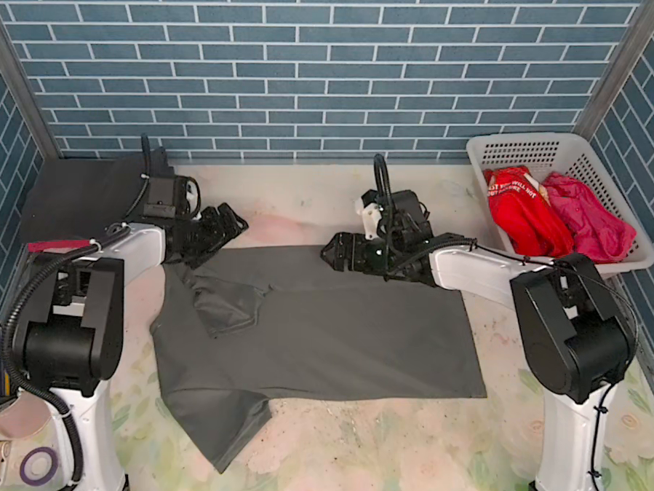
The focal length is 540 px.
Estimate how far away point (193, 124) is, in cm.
118.4
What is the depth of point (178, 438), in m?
0.851
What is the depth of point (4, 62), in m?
1.030
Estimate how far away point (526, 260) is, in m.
0.608
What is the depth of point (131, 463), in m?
0.825
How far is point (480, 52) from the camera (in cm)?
105.1
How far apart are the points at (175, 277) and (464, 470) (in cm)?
59.9
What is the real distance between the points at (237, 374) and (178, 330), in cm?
13.6
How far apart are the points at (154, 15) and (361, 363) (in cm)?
73.0
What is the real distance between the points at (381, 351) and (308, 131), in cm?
51.7
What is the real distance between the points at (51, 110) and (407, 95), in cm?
76.4
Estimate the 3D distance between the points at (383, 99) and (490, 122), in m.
0.254
